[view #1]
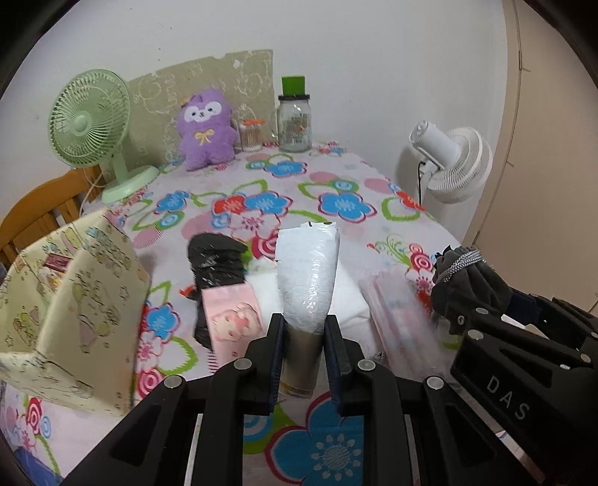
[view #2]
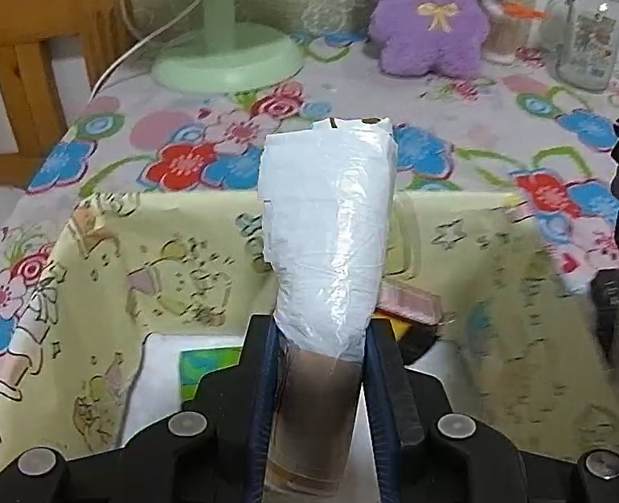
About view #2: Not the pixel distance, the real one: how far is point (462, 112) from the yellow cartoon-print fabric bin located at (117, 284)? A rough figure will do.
38 centimeters
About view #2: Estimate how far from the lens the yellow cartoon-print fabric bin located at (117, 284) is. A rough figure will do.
21 centimeters
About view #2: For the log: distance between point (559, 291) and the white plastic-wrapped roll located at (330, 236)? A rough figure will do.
10 centimeters
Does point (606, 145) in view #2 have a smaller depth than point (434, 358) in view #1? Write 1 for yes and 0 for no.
0
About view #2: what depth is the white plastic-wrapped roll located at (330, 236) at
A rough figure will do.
12 centimeters
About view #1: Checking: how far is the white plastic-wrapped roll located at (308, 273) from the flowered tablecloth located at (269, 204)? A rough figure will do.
22 centimeters
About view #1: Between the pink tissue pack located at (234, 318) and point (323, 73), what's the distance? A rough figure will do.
66 centimeters
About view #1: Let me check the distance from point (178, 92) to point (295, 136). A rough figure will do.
35 centimeters
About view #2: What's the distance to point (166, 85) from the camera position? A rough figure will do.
49 centimeters
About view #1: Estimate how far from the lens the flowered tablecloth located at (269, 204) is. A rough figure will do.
32 centimeters
